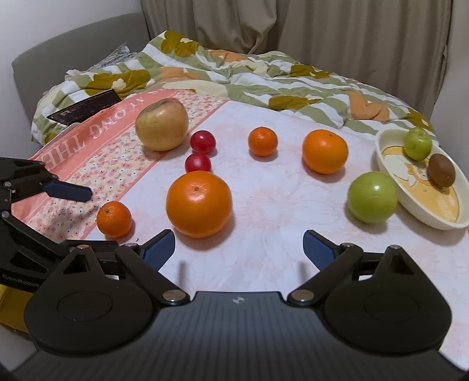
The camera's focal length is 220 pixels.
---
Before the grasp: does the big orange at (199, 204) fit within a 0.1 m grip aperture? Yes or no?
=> yes
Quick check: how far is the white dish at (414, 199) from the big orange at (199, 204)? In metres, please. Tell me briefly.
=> Straight line: 0.220 m.
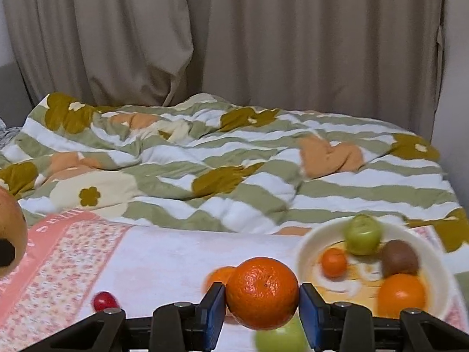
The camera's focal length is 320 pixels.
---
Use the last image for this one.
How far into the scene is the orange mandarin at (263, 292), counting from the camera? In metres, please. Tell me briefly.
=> Estimated at 0.132 m.
